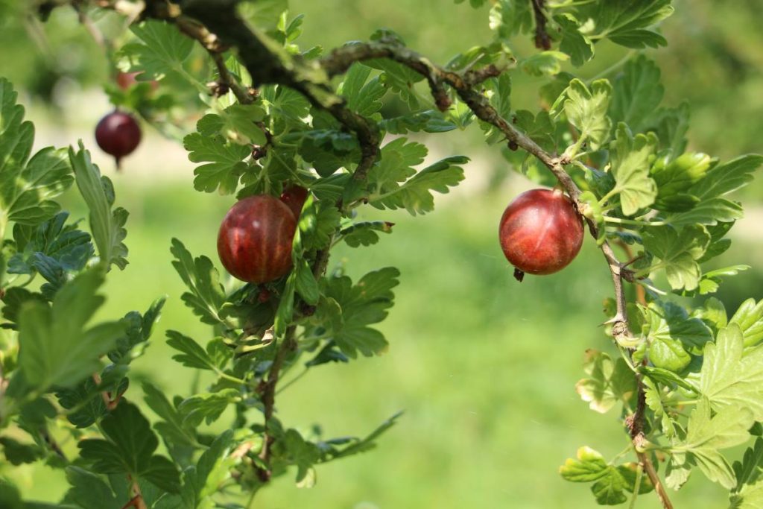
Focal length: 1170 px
Give an estimate of the overall length of the green leaf at <100, 209>.
0.027 meters
Grasp planning: width of the ripe red gooseberry at <540, 232>?
0.019 meters
